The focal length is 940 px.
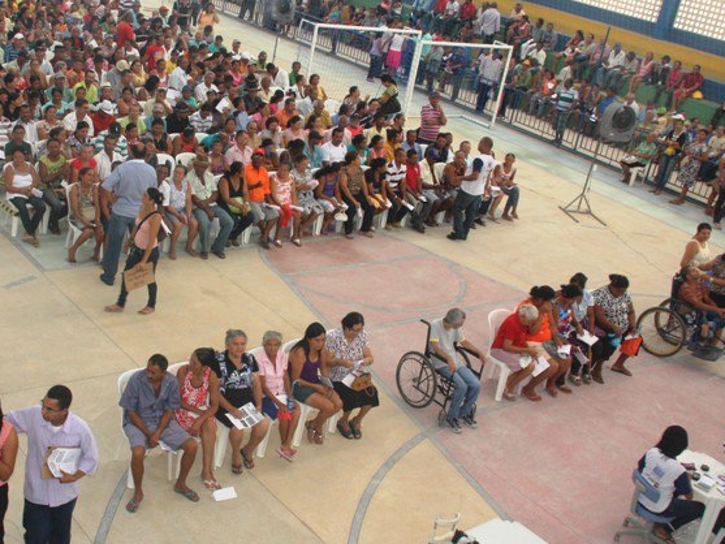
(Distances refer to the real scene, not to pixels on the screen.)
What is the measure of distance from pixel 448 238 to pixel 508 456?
6071 millimetres

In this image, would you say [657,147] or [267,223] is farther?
[657,147]

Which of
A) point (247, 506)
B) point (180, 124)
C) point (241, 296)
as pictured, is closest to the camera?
point (247, 506)

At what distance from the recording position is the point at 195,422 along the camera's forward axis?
298 inches

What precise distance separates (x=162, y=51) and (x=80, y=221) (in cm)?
797

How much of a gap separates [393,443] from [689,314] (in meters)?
5.01

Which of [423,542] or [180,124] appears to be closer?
[423,542]

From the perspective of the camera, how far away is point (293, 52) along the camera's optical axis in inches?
1050

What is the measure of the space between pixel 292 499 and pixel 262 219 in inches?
218

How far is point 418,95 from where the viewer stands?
970 inches

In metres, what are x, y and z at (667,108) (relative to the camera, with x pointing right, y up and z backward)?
(7.69, 4.13, -24.41)

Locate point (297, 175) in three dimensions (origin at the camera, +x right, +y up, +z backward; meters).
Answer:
(-0.94, 1.39, -13.47)

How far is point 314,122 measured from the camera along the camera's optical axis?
15.7 m

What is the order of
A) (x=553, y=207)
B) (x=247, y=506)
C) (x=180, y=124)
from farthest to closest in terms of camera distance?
1. (x=553, y=207)
2. (x=180, y=124)
3. (x=247, y=506)

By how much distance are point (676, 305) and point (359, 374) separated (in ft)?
17.5

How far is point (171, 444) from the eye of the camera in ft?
24.5

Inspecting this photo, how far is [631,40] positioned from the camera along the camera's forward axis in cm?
2648

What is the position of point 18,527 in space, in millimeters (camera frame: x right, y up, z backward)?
(-2593, -1932, -6910)

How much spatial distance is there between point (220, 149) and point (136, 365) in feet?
14.5

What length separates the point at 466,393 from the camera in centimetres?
939

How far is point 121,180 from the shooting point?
10587 mm

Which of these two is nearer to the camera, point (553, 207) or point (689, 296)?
point (689, 296)

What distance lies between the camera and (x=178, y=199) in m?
11.7
